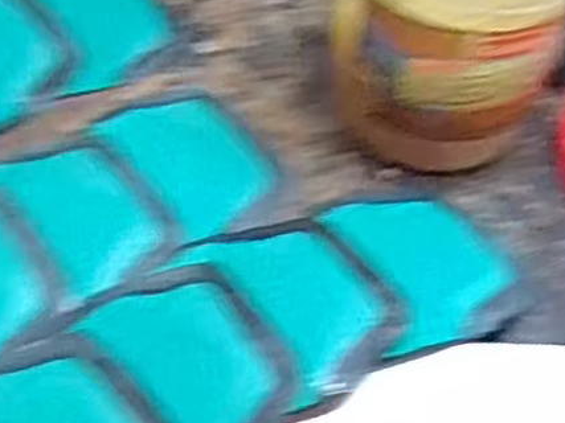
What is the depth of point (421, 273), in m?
0.408
